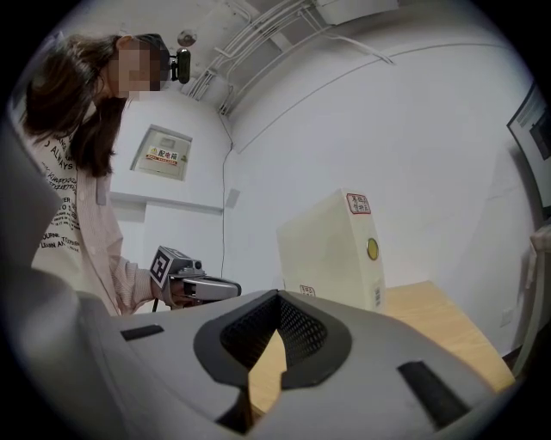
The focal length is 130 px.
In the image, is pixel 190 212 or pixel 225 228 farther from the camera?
pixel 225 228

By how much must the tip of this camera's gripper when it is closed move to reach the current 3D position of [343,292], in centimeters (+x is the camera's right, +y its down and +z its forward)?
(9.8, 4.4, 4.6)

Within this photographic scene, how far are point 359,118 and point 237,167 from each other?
43.37 inches

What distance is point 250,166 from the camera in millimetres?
1093

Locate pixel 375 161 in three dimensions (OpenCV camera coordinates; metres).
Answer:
(0.494, -0.302, 0.524)

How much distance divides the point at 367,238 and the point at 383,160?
24.84 inches

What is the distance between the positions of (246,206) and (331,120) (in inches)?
34.48

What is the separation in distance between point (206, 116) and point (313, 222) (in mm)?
1797

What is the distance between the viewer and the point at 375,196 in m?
0.53

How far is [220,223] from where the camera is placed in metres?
1.14

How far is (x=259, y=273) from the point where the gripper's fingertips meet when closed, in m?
0.87

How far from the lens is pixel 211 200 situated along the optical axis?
1.09 m

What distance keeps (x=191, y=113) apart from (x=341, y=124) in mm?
1515

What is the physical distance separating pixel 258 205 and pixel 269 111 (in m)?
0.93

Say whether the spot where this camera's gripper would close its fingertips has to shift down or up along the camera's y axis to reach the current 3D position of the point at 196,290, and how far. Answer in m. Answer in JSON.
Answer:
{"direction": "down", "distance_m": 0.061}

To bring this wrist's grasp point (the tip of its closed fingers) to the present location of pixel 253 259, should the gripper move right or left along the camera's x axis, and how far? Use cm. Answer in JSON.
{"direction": "left", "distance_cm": 16.8}

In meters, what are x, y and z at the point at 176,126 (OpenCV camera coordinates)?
(-0.974, -0.918, 0.901)

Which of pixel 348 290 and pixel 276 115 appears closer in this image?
pixel 348 290

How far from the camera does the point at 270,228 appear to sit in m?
0.88

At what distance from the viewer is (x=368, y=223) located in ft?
0.50

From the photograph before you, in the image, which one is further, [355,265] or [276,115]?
[276,115]

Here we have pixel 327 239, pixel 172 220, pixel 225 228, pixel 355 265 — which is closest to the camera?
pixel 355 265

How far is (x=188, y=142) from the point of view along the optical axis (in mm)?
991

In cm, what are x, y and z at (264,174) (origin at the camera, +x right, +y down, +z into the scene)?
(-9.3, -35.8, 96.2)

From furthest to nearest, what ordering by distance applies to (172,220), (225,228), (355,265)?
(225,228) > (172,220) > (355,265)

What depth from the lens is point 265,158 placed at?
977mm

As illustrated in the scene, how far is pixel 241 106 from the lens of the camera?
1.30m
